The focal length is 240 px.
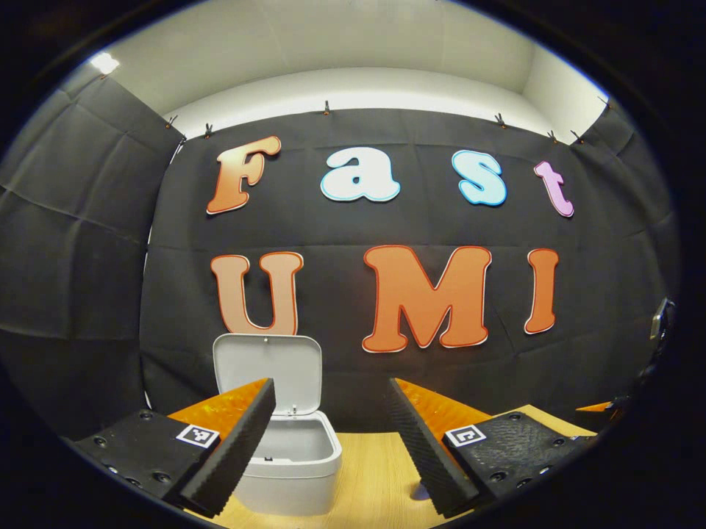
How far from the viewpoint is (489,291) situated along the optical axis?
0.623 meters

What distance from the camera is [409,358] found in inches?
24.62

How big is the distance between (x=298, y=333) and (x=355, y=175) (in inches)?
23.47

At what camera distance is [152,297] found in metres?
0.624

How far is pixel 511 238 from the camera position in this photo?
64.2 centimetres

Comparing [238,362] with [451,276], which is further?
[451,276]

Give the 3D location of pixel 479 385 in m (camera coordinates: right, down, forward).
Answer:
(0.422, 0.434, 0.588)

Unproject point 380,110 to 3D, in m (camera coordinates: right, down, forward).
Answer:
(0.140, -0.744, 0.800)

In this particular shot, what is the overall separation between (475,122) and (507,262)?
0.715 metres

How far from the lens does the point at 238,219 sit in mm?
725

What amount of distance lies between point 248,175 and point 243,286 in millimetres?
471

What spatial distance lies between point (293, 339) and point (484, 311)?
21.56 inches

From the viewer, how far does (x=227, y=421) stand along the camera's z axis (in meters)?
0.073

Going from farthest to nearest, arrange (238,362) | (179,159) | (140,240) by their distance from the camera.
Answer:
(179,159) > (140,240) > (238,362)

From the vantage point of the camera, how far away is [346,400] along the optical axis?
24.30 inches

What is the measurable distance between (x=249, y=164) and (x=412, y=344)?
3.003 ft

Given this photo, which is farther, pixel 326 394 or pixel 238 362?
pixel 326 394

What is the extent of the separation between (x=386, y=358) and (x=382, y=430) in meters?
0.338

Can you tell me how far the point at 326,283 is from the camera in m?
0.661

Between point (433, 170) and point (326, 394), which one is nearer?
point (326, 394)

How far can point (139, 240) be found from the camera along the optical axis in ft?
2.007

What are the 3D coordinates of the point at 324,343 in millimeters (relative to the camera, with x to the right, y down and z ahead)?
(-78, 258, 638)

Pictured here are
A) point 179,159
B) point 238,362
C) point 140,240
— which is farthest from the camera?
point 179,159
